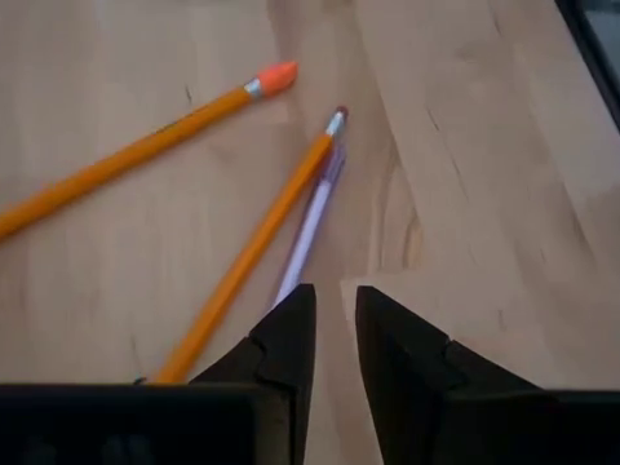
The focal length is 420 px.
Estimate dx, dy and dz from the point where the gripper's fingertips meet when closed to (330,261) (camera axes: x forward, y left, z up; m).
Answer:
(0.072, 0.000, 0.008)

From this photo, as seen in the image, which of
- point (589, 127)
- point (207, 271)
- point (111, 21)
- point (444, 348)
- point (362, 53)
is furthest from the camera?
point (589, 127)

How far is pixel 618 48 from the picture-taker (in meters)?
0.279

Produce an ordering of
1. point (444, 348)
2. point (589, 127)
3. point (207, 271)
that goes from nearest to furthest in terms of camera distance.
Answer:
point (444, 348)
point (207, 271)
point (589, 127)

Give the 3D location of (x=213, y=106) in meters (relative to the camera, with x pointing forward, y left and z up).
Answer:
(0.189, 0.044, 0.057)

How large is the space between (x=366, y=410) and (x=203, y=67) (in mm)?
171

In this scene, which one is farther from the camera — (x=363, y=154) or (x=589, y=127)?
(x=589, y=127)

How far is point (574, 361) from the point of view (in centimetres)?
19.2

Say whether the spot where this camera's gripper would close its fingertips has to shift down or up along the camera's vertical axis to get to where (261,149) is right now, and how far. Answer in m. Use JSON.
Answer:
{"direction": "up", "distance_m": 0.059}

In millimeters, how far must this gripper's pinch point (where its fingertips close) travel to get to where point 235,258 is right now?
74

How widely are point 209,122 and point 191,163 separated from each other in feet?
0.071

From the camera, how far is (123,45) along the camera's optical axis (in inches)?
7.71

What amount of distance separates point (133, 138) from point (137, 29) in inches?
2.43

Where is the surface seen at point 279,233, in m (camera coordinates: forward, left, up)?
(0.181, 0.013, 0.000)

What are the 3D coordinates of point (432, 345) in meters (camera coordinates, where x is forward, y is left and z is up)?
(0.073, -0.021, -0.020)

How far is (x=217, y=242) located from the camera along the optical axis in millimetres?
173

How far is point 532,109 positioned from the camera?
242 millimetres

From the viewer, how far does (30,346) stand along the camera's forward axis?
144mm

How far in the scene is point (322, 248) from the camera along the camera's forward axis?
18.3cm

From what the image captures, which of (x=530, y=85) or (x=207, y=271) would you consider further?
(x=530, y=85)

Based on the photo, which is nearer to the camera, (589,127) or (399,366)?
(399,366)

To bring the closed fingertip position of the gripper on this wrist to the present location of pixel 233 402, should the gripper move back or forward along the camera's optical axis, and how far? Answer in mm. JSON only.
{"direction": "back", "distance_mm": 75}

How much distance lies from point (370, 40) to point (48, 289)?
0.652 feet

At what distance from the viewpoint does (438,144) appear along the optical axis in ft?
0.714

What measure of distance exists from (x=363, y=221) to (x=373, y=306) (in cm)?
10.4

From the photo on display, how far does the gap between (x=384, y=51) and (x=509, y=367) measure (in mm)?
173

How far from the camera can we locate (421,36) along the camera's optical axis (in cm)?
24.2
